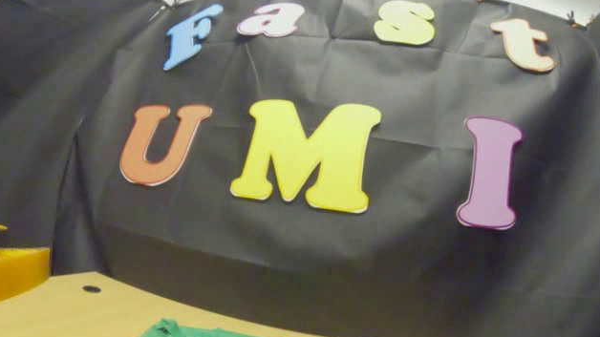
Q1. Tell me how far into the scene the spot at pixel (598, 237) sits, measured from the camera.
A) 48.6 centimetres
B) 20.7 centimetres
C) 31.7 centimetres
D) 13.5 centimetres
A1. A

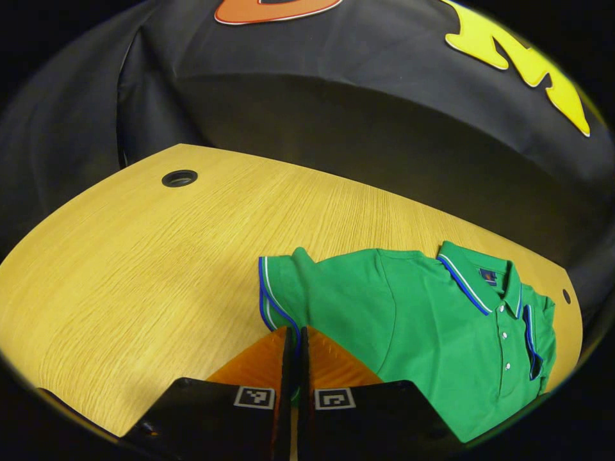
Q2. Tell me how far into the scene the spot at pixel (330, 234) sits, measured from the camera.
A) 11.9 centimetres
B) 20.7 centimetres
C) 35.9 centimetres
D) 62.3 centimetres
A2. B

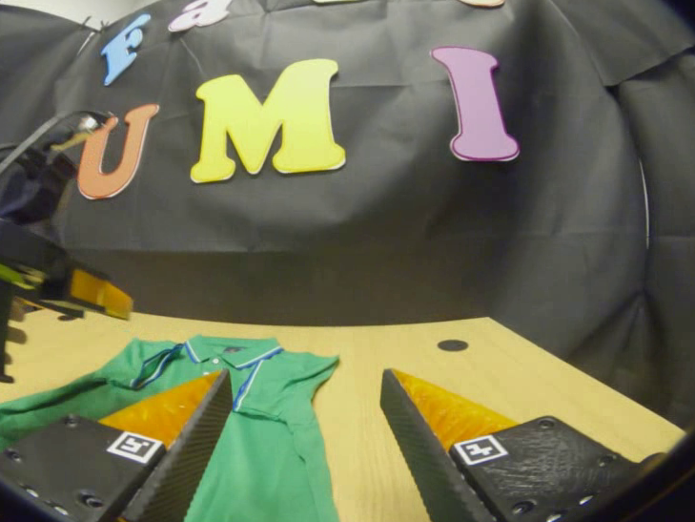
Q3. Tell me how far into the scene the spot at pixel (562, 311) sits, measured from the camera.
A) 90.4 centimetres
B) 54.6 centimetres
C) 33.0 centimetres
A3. B

